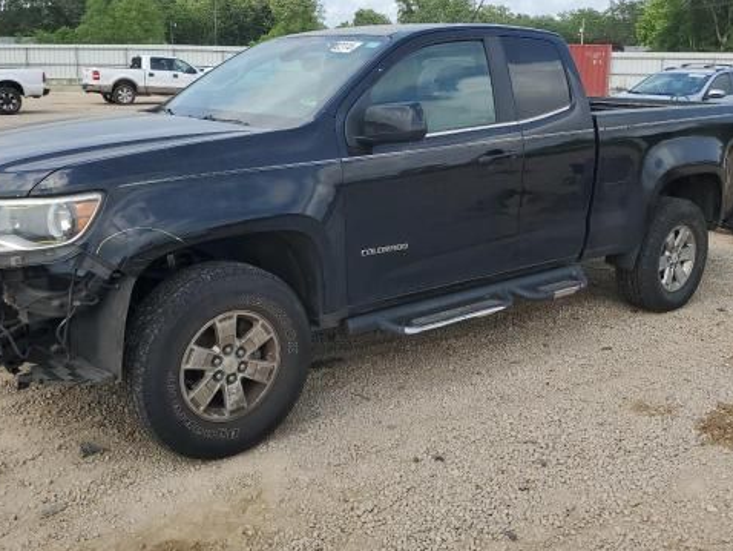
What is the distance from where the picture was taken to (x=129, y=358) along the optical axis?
339 centimetres

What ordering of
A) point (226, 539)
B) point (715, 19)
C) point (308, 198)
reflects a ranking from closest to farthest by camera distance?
point (226, 539) → point (308, 198) → point (715, 19)

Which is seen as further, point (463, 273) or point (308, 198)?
point (463, 273)

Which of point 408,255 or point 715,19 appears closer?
point 408,255

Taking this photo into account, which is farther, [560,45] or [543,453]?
[560,45]

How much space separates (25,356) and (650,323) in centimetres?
401

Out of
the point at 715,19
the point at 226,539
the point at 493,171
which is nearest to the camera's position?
the point at 226,539

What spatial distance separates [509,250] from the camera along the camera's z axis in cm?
460

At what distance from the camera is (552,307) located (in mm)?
5874

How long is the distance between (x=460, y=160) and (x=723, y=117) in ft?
8.61

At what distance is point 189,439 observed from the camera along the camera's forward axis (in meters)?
3.48

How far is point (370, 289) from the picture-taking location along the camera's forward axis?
13.2 ft

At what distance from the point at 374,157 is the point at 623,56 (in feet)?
119

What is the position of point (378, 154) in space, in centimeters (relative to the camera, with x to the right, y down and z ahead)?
(6, -59, 390)

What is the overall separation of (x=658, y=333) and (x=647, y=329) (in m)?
0.10

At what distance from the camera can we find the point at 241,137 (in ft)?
11.7

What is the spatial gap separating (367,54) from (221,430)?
198 centimetres

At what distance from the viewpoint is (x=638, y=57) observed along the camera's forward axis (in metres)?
36.9

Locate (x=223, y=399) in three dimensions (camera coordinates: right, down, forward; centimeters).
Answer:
(-63, 55, 357)

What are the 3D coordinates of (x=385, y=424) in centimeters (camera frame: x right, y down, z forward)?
(9, 73, 402)

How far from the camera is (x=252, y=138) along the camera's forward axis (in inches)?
141

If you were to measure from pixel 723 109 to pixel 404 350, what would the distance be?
2955 millimetres

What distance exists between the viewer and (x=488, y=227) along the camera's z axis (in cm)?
444
